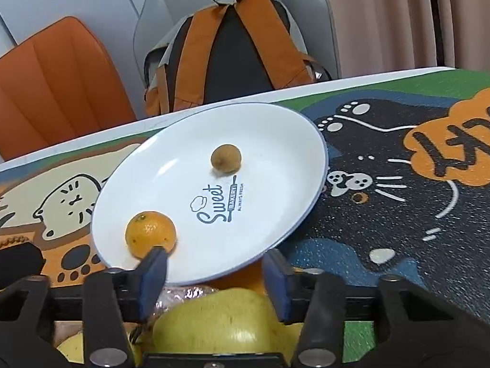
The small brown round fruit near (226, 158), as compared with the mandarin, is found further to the right in the image.
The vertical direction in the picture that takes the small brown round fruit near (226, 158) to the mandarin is down.
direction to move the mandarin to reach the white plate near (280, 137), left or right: right
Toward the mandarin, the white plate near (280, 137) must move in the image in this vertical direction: down.
